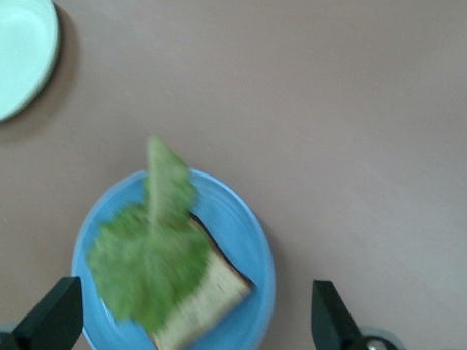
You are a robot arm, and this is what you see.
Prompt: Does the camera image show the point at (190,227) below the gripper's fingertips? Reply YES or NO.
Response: NO.

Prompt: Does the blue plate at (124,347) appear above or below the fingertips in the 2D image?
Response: In the 2D image, the blue plate at (124,347) is below the fingertips.

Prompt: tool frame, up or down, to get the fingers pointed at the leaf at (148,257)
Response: Move the gripper down.

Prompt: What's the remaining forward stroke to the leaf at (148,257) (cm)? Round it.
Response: 19 centimeters along the approach axis.

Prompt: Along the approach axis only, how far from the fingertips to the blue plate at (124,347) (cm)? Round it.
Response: 19 centimeters forward.

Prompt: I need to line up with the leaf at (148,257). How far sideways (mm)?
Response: 58 millimeters to the left, more or less.

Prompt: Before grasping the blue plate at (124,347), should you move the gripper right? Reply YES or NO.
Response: NO

